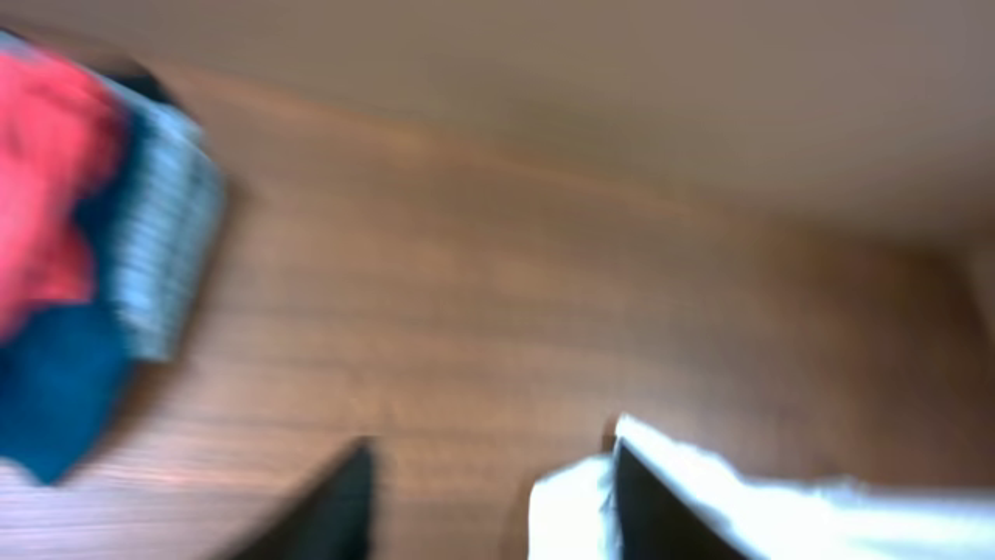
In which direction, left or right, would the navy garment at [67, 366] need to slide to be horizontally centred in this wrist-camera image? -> right
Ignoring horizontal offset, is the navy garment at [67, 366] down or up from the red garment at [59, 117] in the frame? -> down
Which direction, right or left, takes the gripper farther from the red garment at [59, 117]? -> right
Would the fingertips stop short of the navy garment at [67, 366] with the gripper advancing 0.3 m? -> No
